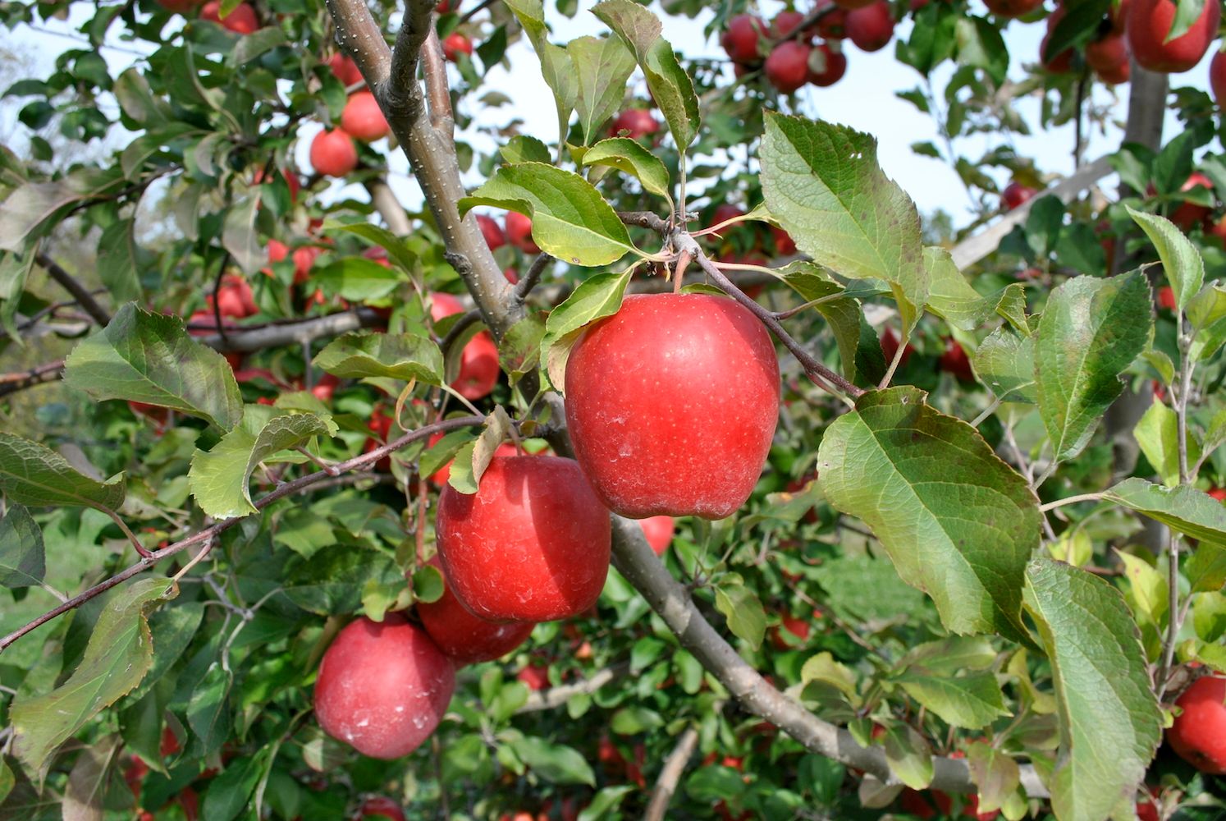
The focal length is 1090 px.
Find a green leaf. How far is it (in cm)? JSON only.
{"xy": [935, 505], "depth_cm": 33.7}
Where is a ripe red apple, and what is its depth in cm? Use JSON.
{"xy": [665, 401], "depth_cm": 37.7}
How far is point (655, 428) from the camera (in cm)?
38.1
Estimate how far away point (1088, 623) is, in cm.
33.0
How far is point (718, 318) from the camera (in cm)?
38.6
